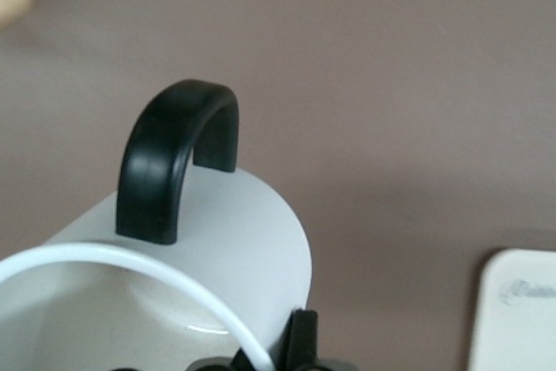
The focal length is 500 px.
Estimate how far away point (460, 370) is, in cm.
52.2
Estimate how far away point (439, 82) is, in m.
0.495
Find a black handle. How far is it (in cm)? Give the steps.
Location: (195, 114)
Edges: (159, 242), (198, 81)
Span in the image = √((198 - 159)² + (242 - 81)²) = 166 px
True span ≈ 4.8 cm
Distance = focal length · true span / span in the image = 500 · 4.8 / 166 = 14.5 cm
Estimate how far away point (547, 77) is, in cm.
51.2
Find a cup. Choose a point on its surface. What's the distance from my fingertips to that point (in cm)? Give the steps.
Where the fingertips would meet: at (283, 356), depth ≈ 16.4 cm
Cup: at (198, 275), depth ≈ 12.7 cm
Ahead = object depth - fingertip depth = 12.7 - 16.4 = -3.7 cm
Right of the fingertips ≈ -1.9 cm
Down from the fingertips ≈ -3.5 cm
Straight-line distance = √(ahead² + right² + down²) = √((-3.7)² + (-1.9)² + (-3.5)²) = 5.4 cm
